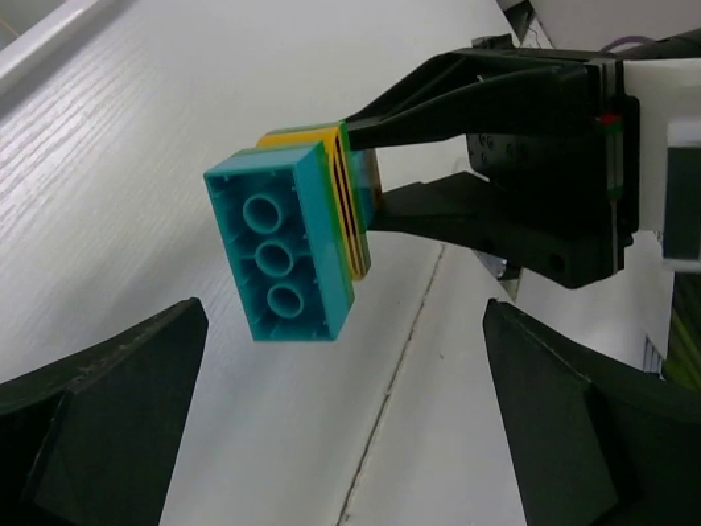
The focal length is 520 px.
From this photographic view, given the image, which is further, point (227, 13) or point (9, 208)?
point (227, 13)

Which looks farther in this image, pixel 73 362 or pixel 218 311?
pixel 218 311

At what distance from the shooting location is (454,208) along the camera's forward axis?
0.733ft

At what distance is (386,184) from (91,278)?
263 millimetres

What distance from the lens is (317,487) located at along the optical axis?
385 mm

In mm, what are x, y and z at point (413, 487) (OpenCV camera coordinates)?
(55, 192, 447)

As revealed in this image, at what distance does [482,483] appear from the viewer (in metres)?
0.512

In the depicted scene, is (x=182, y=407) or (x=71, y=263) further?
(x=71, y=263)

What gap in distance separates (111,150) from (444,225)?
211mm

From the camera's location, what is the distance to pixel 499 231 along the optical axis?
206 mm

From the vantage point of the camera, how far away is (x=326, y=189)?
17.7 centimetres

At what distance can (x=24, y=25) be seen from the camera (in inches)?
10.47

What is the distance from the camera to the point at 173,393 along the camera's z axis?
0.129m

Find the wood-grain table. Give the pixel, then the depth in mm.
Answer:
(202, 102), 355 mm

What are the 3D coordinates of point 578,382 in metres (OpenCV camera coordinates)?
(0.038, 0.020, 0.085)

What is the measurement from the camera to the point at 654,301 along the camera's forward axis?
914 millimetres

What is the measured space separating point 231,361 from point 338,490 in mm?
137

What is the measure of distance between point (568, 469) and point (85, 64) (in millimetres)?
329
